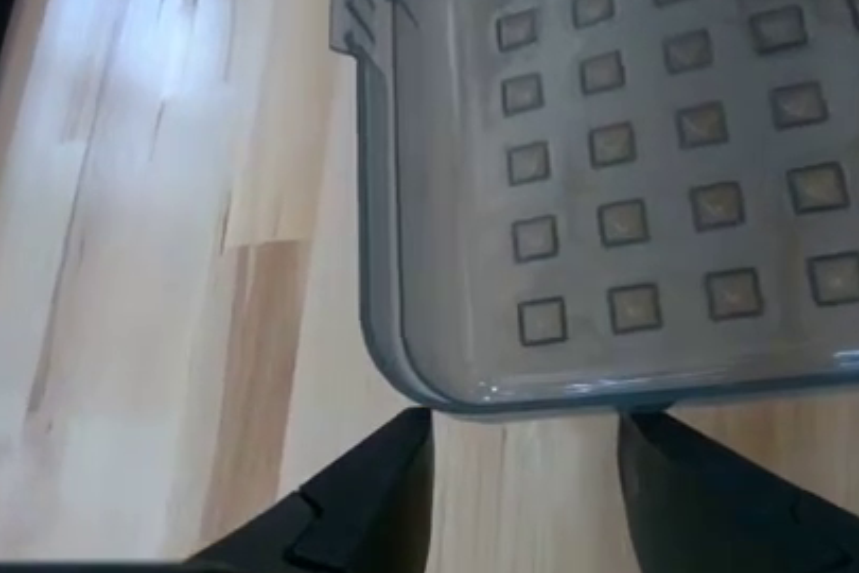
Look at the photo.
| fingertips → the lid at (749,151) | 6.8 centimeters |
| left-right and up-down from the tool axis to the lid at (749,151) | right 4.2 centimeters / up 4.1 centimeters |
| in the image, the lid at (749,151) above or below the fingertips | above |
